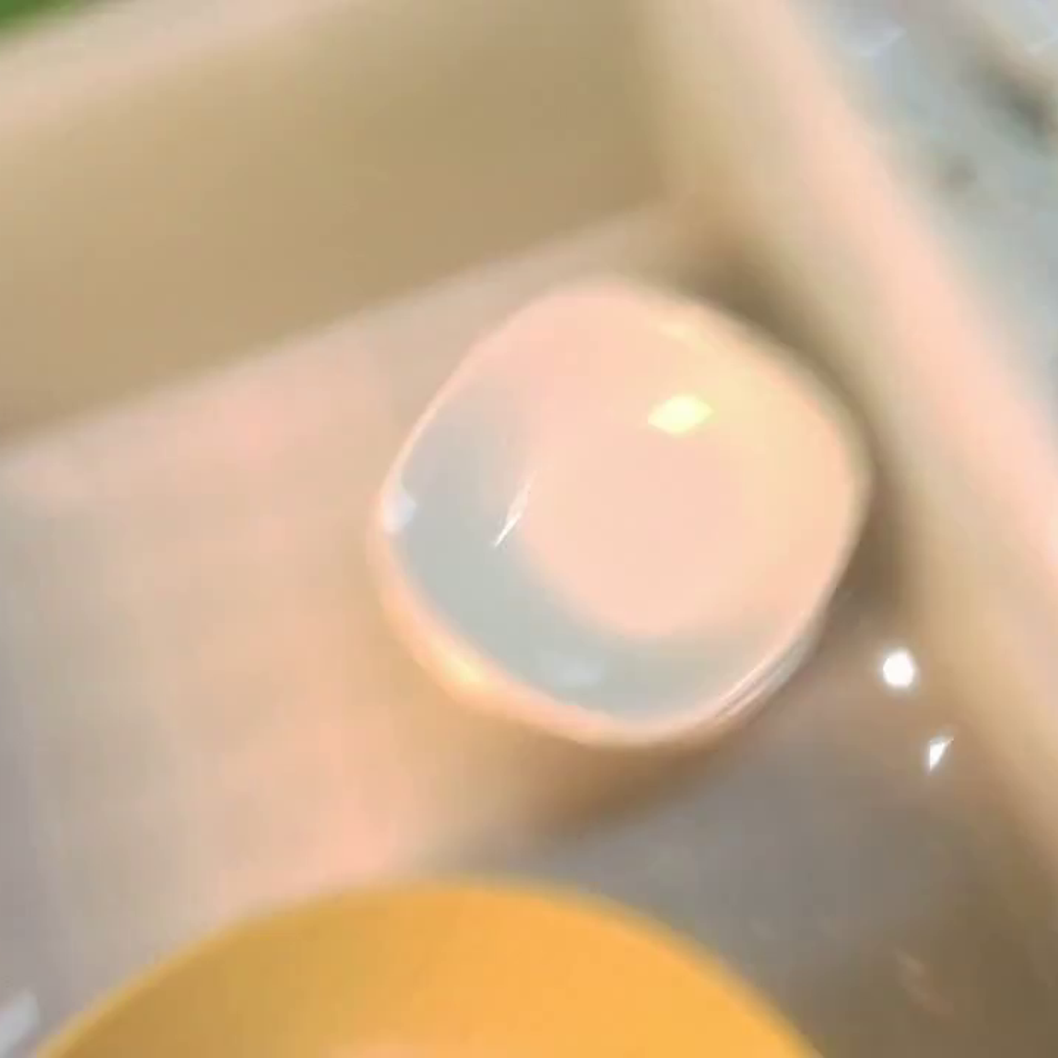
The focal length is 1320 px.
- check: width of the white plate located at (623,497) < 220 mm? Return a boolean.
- true
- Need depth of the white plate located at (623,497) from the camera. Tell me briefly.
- I'd say 385 mm.
